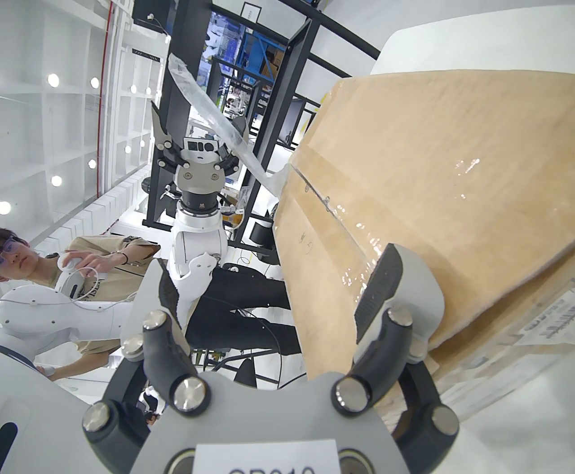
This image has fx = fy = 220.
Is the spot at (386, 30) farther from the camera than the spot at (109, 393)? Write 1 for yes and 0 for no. 1
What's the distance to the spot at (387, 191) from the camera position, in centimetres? The spot at (387, 191) sits about 13.7 cm away.
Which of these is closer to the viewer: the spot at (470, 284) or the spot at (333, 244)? Pretty sure it's the spot at (470, 284).
